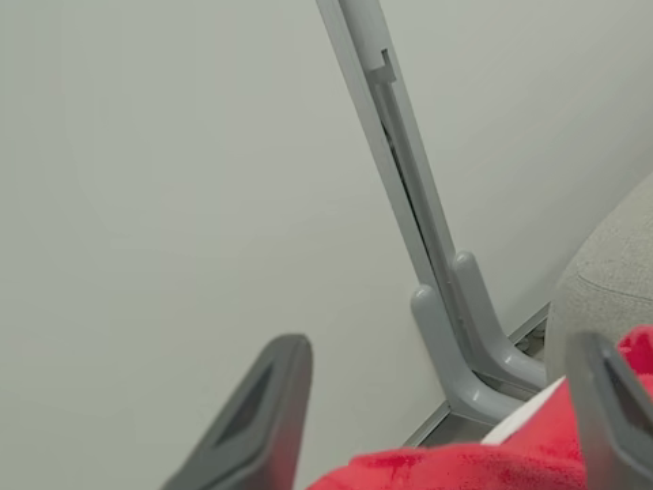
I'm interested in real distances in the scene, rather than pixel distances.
(1) How far do you reckon point <427, 347> is from point <169, 241>?
Solution: The real-world distance between point <427, 347> and point <169, 241> is approximately 34.8 centimeters.
(2) How far do you reckon point <272, 283> is from point <483, 379>?
Solution: The real-world distance between point <272, 283> and point <483, 379> is approximately 36.2 centimeters.
(3) How far do you reckon point <631, 311> is from point <404, 49>?
Solution: The real-world distance between point <631, 311> and point <404, 49> is approximately 40.2 centimeters.
(4) Relative to the camera, is point <404, 49> farther off than point <631, 311>?
Solution: Yep
(5) depth from camera for point <176, 30>
Solution: The estimated depth of point <176, 30> from the camera is 59.4 centimeters.
(6) Estimate the extra distance from the camera to point <427, 347> compared with point <169, 241>.
Solution: The difference in camera distance, point <427, 347> minus point <169, 241>, is 19.8 centimeters.
(7) What depth does the camera see point <272, 283> at?
Solution: In this image, the depth of point <272, 283> is roughly 67.2 centimeters.
